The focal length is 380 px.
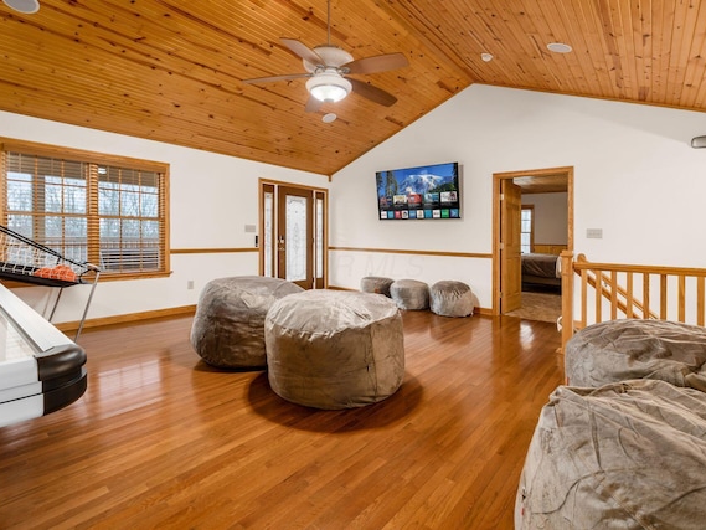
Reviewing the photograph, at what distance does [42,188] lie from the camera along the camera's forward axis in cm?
447

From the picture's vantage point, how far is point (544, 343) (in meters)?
4.36

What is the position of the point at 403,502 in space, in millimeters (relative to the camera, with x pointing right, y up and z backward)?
(228, -1064, -1731)

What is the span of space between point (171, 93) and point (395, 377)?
4.08m

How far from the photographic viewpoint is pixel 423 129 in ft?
21.3

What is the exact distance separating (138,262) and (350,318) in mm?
4031

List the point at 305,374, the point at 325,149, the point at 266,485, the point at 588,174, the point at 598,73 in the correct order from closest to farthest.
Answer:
the point at 266,485
the point at 305,374
the point at 598,73
the point at 588,174
the point at 325,149

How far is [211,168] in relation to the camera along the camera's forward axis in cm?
602

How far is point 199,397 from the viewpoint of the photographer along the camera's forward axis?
2804mm

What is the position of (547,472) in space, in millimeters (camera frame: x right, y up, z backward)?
(480, -511, -958)

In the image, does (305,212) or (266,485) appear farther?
(305,212)

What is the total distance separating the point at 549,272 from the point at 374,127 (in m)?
4.80

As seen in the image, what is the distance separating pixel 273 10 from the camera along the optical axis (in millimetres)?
3643

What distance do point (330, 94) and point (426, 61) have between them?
243 centimetres

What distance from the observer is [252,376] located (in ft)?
10.6

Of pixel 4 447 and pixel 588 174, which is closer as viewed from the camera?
pixel 4 447

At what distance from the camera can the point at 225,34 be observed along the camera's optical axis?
12.4ft

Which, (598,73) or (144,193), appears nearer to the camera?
(598,73)

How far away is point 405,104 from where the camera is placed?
5988 mm

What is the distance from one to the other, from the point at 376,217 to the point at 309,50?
14.7 feet

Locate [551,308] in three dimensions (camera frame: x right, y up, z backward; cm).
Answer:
(324, -71, -636)

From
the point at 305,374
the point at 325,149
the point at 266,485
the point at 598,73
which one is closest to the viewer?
the point at 266,485

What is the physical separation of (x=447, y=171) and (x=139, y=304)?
4935 mm
